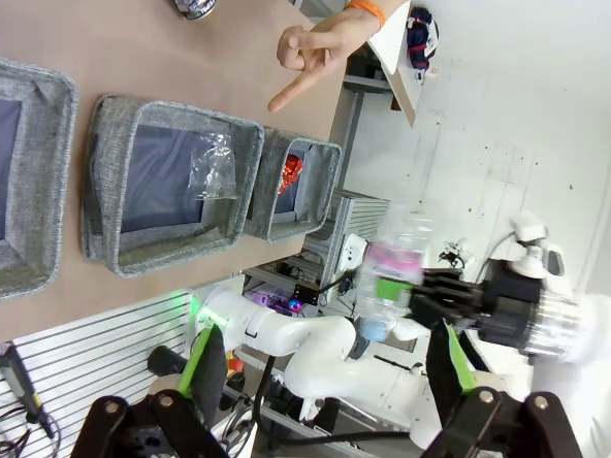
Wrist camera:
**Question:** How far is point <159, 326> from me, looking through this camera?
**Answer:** ~0.85 m

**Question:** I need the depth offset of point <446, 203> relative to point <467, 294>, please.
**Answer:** ~2.99 m

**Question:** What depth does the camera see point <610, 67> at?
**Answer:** ~1.82 m

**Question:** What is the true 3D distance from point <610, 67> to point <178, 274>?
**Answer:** ~2.93 m

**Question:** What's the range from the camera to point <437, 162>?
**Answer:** ~3.36 m

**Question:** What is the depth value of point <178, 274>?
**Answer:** ~0.65 m

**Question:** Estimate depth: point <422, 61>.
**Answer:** ~2.24 m

